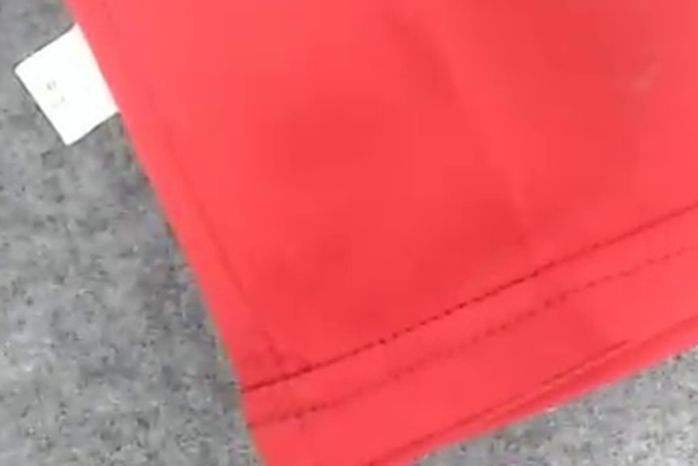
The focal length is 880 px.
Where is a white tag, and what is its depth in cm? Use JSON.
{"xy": [67, 85], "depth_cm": 13.9}
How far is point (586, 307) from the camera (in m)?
0.145
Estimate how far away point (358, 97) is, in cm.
13.8
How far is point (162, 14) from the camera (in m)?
0.132
